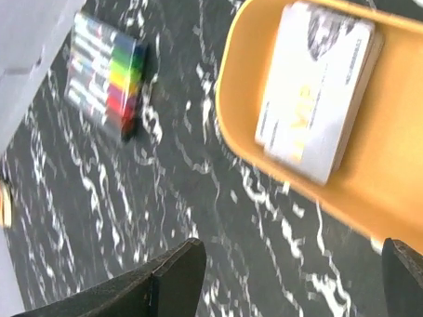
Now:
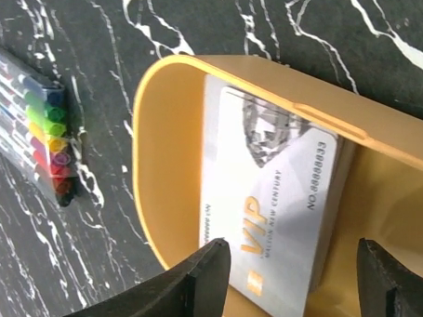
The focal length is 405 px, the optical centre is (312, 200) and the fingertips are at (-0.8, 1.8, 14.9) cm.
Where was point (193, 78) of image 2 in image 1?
[277, 5]
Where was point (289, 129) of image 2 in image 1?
[339, 30]
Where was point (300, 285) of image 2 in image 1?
[331, 145]
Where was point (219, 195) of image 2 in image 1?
[281, 89]
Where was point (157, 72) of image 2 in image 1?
[253, 0]
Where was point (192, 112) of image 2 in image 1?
[267, 38]
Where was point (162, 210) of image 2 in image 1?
[233, 112]
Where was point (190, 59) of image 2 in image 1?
out of view
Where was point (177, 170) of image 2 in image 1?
[248, 80]
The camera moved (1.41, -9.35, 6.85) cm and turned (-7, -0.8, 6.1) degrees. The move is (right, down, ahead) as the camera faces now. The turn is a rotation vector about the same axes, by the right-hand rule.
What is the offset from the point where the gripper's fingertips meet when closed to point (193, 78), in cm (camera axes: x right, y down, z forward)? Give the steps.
Match in image 1: (277, 5)
Lens distortion: small
Without the rotation = (277, 5) rotated by (7, 0.8, -6.1) degrees = (256, -55)
Disparity in y = -55 - 78 = -133 px
Pixels from centre = -55 - 200 = -255 px
Depth = (focal length × move down - pixels from centre × move ahead) / disparity = (405 × (-9.35) - (-255) × 6.85) / (-133) = (-3786.75 - (-1746.75)) / (-133) = -2040 / (-133) = 15.3 cm
Right of the camera = (x - centre x) × depth / focal length = (193 - 312) × 15.3 / 405 = -4.5 cm
Down from the camera = (y - centre y) × depth / focal length = (78 - 200) × 15.3 / 405 = -4.6 cm
Offset = (right, down, depth) - fingertips = (-4.5, -4.6, 15.3) - (-0.8, 1.8, 14.9) = (-3.7, -6.4, 0.4) cm
Would closing now pinch that exact spot? no
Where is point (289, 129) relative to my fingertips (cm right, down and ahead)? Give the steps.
Match in image 1: (339, 30)
Lens distortion: small
Without the rotation = (339, 30) rotated by (7, 0.8, -6.1) degrees = (324, -34)
Disparity in y = -34 - 129 = -163 px
Pixels from centre = -34 - 200 = -234 px
Depth = (focal length × move down - pixels from centre × move ahead) / disparity = (405 × (-9.35) - (-234) × 6.85) / (-163) = (-3786.75 - (-1602.9)) / (-163) = -2183.85 / (-163) = 13.4 cm
Right of the camera = (x - centre x) × depth / focal length = (289 - 312) × 13.4 / 405 = -0.8 cm
Down from the camera = (y - centre y) × depth / focal length = (129 - 200) × 13.4 / 405 = -2.3 cm
Offset = (right, down, depth) - fingertips = (-0.8, -2.3, 13.4) - (-0.8, 1.8, 14.9) = (0.0, -4.1, -1.5) cm
Would closing now pinch that exact spot? no
